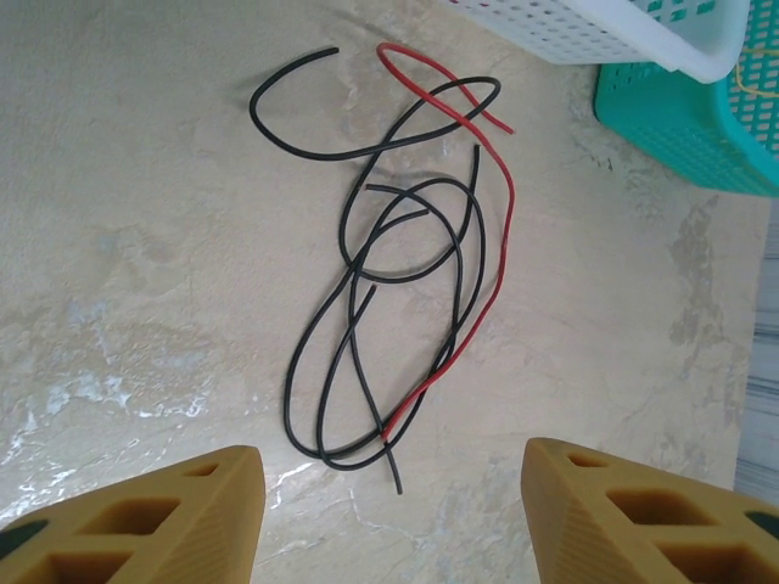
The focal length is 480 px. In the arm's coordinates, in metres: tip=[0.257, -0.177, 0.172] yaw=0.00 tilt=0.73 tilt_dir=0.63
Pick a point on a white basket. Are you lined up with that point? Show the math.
White basket: pixel (645, 33)
Going straight down, the gripper lands at: (191, 346)
Error right in the image ≈ 0.178 m
Error up in the image ≈ 0.149 m
Image right, in the arm's axes = (cos(yaw), sin(yaw)) = (cos(0.00), sin(0.00)) = (1.000, 0.000)
Image up, in the arm's axes = (-sin(yaw), cos(yaw)) = (0.000, 1.000)
Move = error right × image right + error up × image up = 0.178 × (1.000, 0.000) + 0.149 × (0.000, 1.000) = (0.178, 0.149) m
New position = tip + move = (0.257, -0.177) + (0.178, 0.149) = (0.435, -0.028) m
Distance to move = √(0.178² + 0.149²) = 0.232 m
Lined up (within 0.02 m)? 0.232 ≥ 0.02, so no
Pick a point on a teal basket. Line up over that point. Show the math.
Teal basket: pixel (715, 133)
Going straight down, the gripper lands at: (191, 346)
Error right in the image ≈ 0.300 m
Error up in the image ≈ 0.126 m
Image right, in the arm's axes = (cos(yaw), sin(yaw)) = (cos(0.00), sin(0.00)) = (1.000, 0.000)
Image up, in the arm's axes = (-sin(yaw), cos(yaw)) = (0.000, 1.000)
Move = error right × image right + error up × image up = 0.300 × (1.000, 0.000) + 0.126 × (0.000, 1.000) = (0.300, 0.126) m
New position = tip + move = (0.257, -0.177) + (0.300, 0.126) = (0.557, -0.051) m
Distance to move = √(0.300² + 0.126²) = 0.325 m
Already lined up (within 0.02 m)? 0.325 ≥ 0.02, so no
